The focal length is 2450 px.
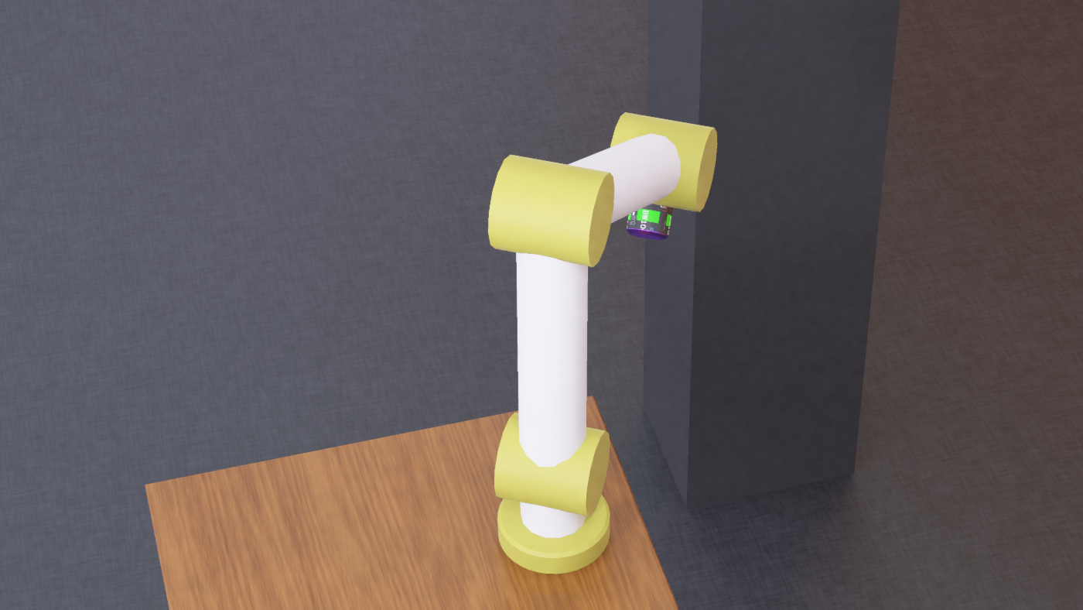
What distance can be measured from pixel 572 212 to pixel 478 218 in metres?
2.24

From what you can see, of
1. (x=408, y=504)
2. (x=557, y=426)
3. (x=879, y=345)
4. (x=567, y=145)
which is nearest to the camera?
(x=557, y=426)

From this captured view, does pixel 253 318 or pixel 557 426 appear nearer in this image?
pixel 557 426

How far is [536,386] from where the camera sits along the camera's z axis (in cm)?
266.0

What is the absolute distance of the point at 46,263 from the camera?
15.254 ft

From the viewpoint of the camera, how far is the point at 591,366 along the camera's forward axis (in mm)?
4414

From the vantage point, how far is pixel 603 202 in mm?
2531

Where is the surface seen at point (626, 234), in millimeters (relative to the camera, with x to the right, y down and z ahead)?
(162, -135, 4681)

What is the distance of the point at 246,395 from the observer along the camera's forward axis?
437.4 cm

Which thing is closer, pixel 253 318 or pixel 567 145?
pixel 253 318

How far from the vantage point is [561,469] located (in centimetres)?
272.9

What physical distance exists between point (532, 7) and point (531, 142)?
460 mm

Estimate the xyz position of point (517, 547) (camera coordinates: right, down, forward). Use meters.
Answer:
(-0.028, 0.278, 2.803)

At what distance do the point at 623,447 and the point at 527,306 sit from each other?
169.2 cm

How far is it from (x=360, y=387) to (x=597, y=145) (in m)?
0.81

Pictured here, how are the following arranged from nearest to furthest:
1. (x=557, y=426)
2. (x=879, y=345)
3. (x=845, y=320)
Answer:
(x=557, y=426) < (x=845, y=320) < (x=879, y=345)

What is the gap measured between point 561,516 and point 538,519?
0.03m

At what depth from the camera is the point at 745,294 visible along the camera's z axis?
3.85 metres

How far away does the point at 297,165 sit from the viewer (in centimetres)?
485.4

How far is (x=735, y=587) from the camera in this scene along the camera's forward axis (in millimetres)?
4020

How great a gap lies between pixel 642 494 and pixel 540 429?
1.50 m

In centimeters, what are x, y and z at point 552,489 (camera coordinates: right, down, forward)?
(1.3, 20.6, 273.7)
